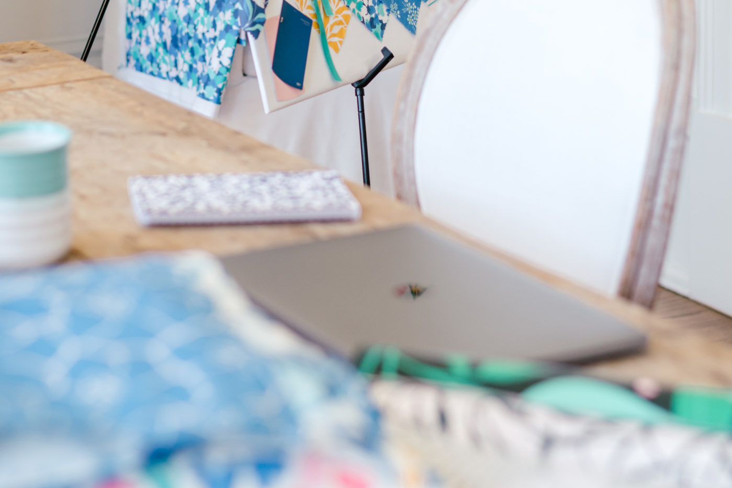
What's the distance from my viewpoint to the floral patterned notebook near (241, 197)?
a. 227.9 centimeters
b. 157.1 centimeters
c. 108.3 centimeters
b
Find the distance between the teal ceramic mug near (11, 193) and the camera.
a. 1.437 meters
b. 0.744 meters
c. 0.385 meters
a
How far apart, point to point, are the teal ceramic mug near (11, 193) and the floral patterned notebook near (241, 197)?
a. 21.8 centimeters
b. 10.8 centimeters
a
